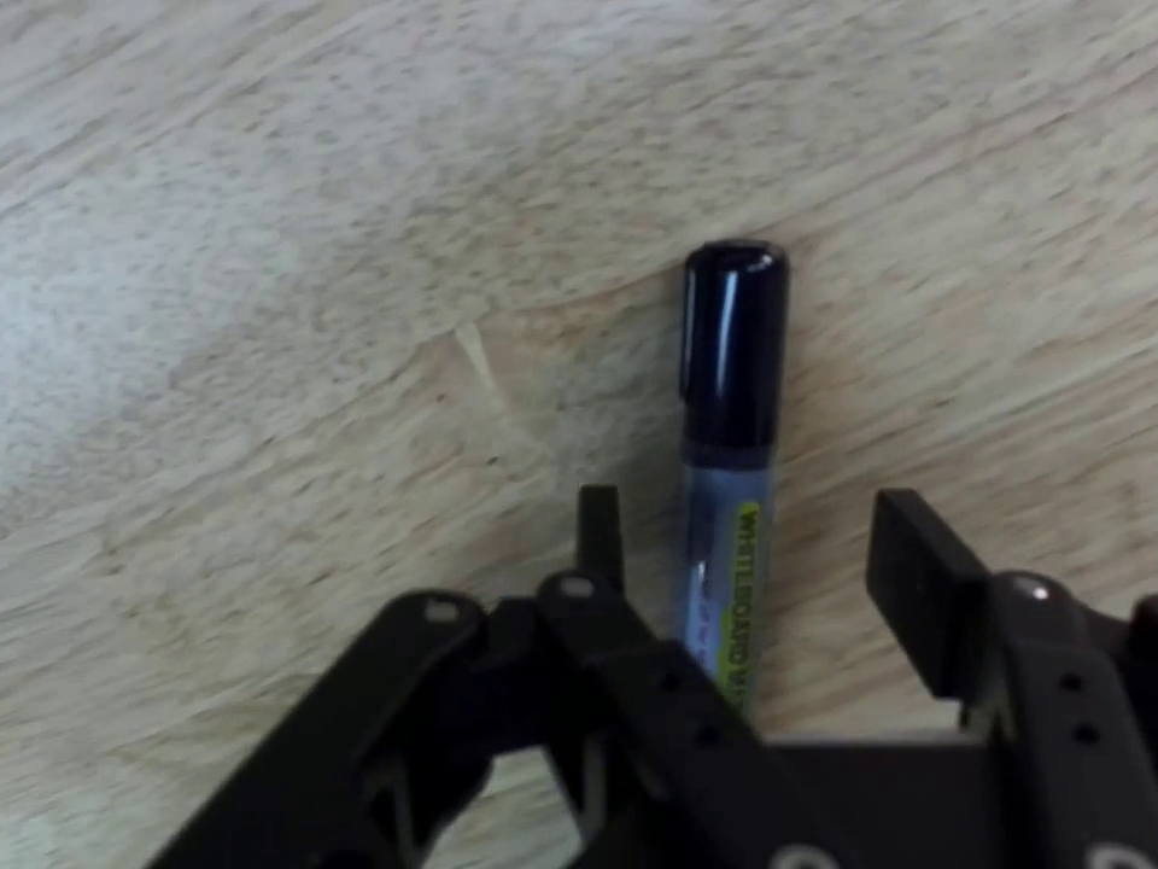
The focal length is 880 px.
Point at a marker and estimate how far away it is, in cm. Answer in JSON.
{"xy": [736, 269], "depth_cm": 15.1}
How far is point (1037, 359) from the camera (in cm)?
17.4
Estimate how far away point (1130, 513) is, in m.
0.185
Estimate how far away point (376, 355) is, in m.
0.166
